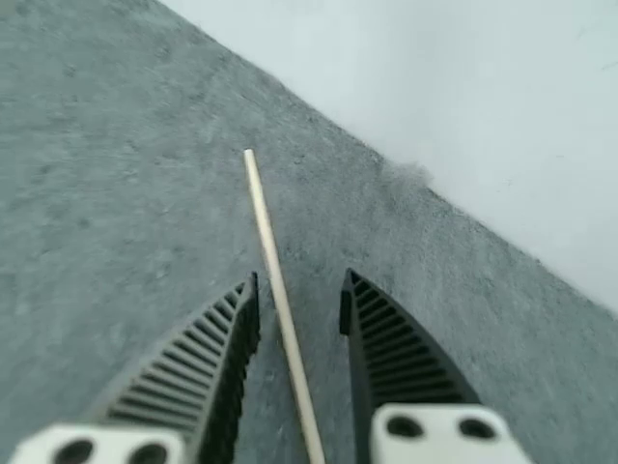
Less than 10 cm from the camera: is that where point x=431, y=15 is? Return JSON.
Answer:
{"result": false}
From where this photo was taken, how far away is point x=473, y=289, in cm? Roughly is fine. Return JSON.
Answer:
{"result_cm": 29}
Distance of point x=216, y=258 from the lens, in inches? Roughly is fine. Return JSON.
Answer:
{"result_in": 9}
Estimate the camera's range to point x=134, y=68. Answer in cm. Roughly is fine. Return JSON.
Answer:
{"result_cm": 24}
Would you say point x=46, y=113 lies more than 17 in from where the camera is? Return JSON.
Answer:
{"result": false}
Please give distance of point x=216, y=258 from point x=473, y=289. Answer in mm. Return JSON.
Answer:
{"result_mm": 170}
